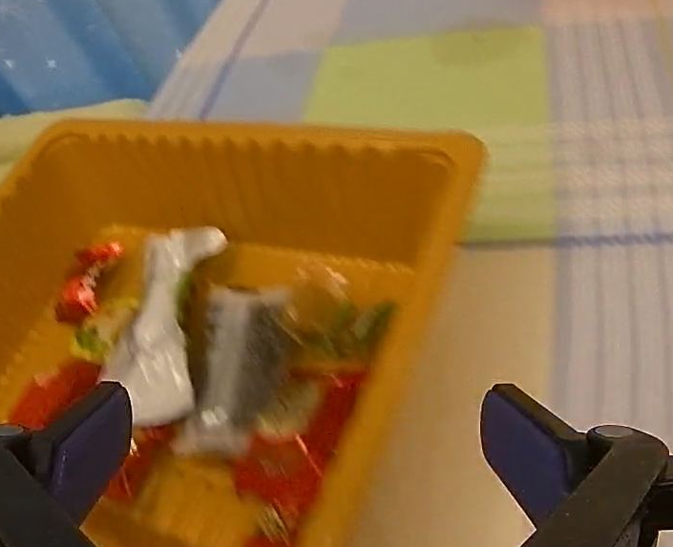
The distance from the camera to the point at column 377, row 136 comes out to 12.1 inches.
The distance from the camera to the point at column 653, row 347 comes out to 10.8 inches.
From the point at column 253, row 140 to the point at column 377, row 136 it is 2.5 inches.
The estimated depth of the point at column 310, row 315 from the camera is 12.5 inches.
